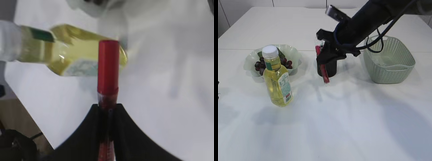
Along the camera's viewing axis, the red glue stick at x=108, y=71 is 0.100 meters out.
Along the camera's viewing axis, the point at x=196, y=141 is 0.234 meters out.
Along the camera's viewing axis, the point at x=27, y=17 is 0.531 meters out.
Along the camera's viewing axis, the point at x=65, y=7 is 0.411 meters out.
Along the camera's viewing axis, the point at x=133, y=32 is 0.295 meters out.
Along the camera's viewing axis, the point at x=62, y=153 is 0.064 meters out.
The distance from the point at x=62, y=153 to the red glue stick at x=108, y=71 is 0.052 meters.
